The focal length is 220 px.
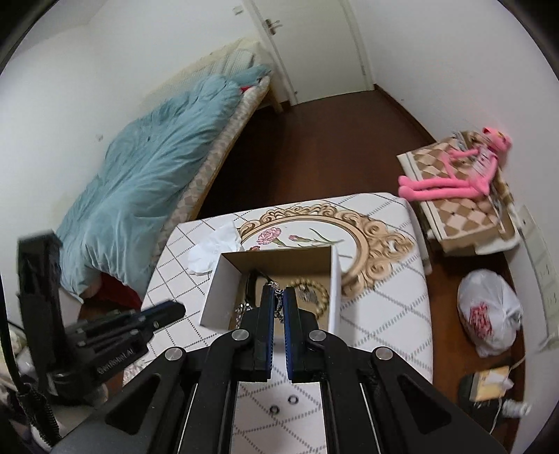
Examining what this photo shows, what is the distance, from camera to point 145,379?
0.162ft

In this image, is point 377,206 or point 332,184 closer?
point 377,206

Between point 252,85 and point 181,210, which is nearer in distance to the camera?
point 181,210

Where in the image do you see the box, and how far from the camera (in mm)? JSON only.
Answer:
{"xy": [335, 289], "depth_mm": 231}

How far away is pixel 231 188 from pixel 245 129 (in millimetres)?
1012

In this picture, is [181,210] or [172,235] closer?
[172,235]

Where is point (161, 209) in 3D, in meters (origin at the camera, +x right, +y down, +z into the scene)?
(-0.335, -0.081, 0.553)

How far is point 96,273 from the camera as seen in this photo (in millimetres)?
477

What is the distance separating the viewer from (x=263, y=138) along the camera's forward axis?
5.595ft

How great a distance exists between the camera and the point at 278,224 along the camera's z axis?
1.380 ft

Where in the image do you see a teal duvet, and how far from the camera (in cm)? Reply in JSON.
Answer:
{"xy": [147, 181], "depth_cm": 53.4}

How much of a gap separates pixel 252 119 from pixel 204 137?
1.630m

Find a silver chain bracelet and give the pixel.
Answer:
(278, 295)

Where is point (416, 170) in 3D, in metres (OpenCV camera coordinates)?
(0.516, -0.251, 0.651)

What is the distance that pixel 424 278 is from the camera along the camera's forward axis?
0.853 feet

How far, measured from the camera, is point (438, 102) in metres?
0.692

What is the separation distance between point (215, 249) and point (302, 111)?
1.896m

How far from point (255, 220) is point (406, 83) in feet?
4.736

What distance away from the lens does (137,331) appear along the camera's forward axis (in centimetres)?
11.6

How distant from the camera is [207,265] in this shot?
415mm
